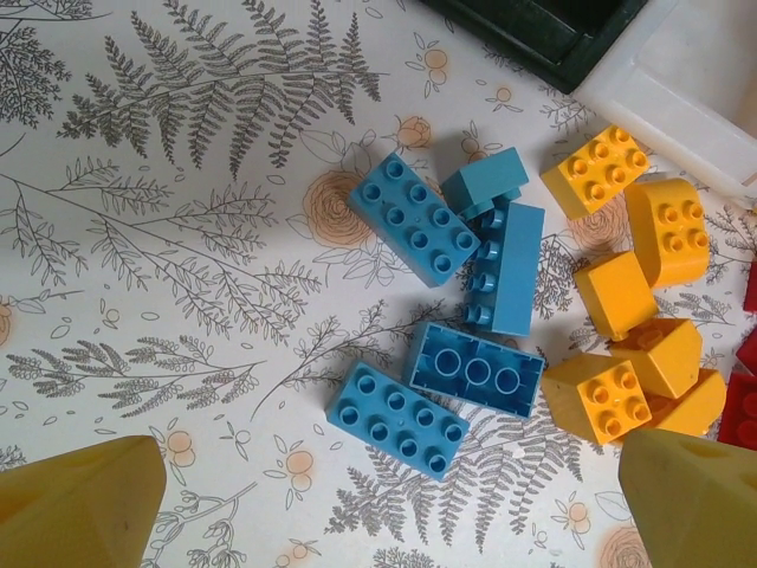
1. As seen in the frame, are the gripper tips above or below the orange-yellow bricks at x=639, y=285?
below
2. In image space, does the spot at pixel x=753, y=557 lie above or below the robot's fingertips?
below
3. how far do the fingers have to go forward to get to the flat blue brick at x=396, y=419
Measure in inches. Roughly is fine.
4 inches
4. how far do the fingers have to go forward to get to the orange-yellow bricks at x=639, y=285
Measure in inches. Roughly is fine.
6 inches
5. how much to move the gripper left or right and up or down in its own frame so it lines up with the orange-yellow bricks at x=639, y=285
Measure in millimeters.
right by 138 millimeters / down by 38 millimeters
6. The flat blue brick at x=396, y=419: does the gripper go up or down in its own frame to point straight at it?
down
